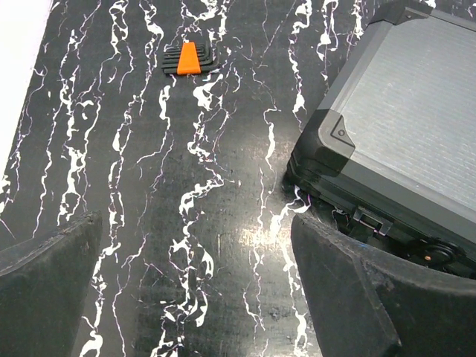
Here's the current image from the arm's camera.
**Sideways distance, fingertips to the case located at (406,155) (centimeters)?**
Right 18.1 cm.

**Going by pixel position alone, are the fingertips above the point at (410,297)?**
Yes.

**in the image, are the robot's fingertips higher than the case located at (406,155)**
No.

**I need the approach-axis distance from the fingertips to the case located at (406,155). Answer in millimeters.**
112 mm.

